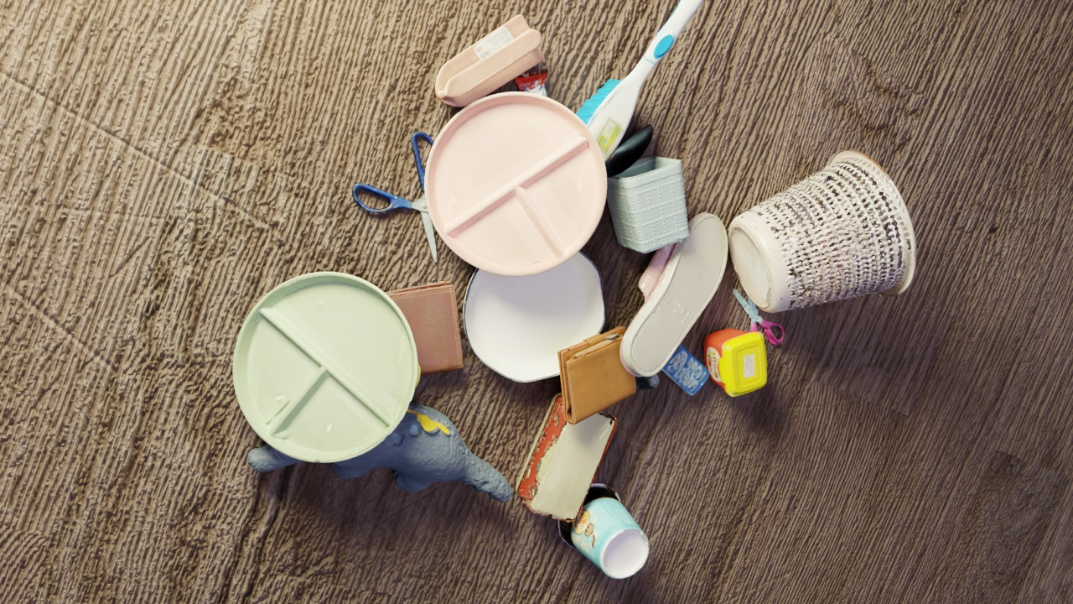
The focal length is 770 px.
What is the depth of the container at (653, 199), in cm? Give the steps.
Edges: (646, 157), (646, 253)
True size ≈ 13.4 cm
Size in pixels = 253 − 157 = 96 px
Depth = focal length × true size ÷ size in pixels = 770 × 13.4 ÷ 96 = 107.5 cm
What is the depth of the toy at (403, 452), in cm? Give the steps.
Edges: (247, 457), (511, 485)
True size ≈ 34.6 cm
Size in pixels = √((511 − 247)² + (485 − 457)²) = 265 px
Depth = focal length × true size ÷ size in pixels = 770 × 34.6 ÷ 265 = 100.5 cm
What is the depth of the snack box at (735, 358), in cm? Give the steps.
Edges: (734, 328), (734, 397)
True size ≈ 10.4 cm
Size in pixels = 397 − 328 = 69 px
Depth = focal length × true size ÷ size in pixels = 770 × 10.4 ÷ 69 = 116.1 cm
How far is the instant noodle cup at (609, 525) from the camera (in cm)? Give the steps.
Edges: (581, 508), (644, 564)
True size ≈ 12.4 cm
Size in pixels = √((644 − 581)² + (564 − 508)²) = 84 px
Depth = focal length × true size ÷ size in pixels = 770 × 12.4 ÷ 84 = 113.7 cm
